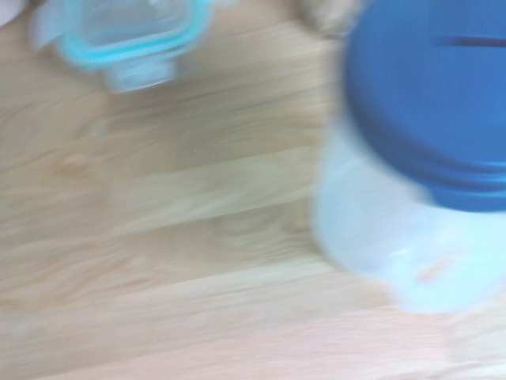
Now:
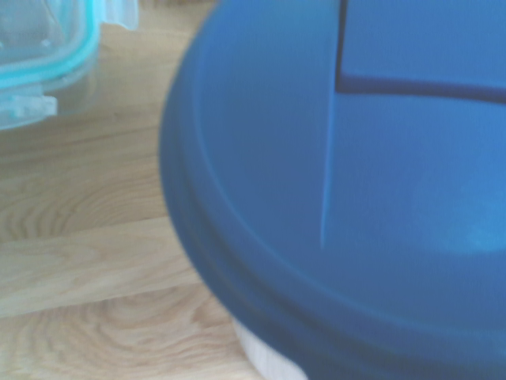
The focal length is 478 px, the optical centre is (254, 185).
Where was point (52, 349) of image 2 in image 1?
[182, 249]
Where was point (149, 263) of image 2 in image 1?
[246, 190]
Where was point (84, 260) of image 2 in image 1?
[197, 187]
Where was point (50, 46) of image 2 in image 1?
[166, 24]
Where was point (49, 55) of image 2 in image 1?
[168, 30]
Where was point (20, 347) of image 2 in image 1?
[158, 247]
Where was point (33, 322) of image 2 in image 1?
[166, 231]
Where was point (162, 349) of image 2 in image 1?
[261, 250]
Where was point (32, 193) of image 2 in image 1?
[153, 138]
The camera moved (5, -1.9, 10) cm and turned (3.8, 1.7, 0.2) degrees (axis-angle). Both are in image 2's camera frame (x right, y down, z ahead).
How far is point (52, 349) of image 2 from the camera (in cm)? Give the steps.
Same point in image 1: (182, 249)
Lens distortion: small
With the camera's turn undone = (182, 249) rotated by (-3.8, -1.7, -0.2) degrees = (167, 282)
Disparity in x = 167 - 52 = 115 px
Pixels from centre = 167 - 254 = -87 px
Depth = (focal length × move right - pixels from centre × move ahead) / disparity = (478 × 5 - (-87) × 10) / 115 = (2390 - (-870)) / 115 = 3260 / 115 = 28.3 cm
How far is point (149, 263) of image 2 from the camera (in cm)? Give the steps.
Same point in image 1: (246, 190)
Lens distortion: small
With the camera's turn undone = (246, 190) rotated by (-3.8, -1.7, -0.2) degrees = (232, 222)
Disparity in x = 232 - 149 = 83 px
Pixels from centre = 232 - 254 = -22 px
Depth = (focal length × move right - pixels from centre × move ahead) / disparity = (478 × 5 - (-22) × 10) / 83 = (2390 - (-220)) / 83 = 2610 / 83 = 31.4 cm
